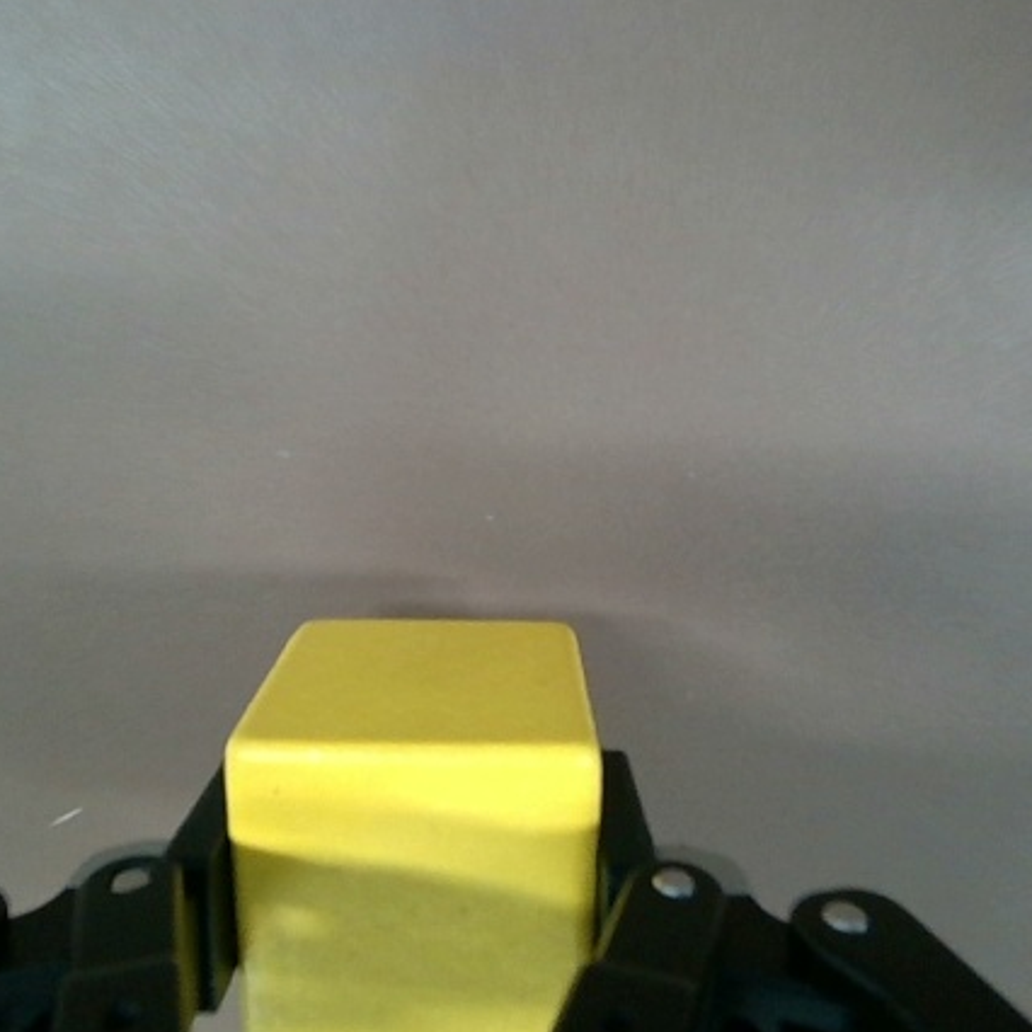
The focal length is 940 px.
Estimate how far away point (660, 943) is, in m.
0.103
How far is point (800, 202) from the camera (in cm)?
19.0
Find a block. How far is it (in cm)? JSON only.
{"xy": [413, 810], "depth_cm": 12.3}
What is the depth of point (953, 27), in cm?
18.4
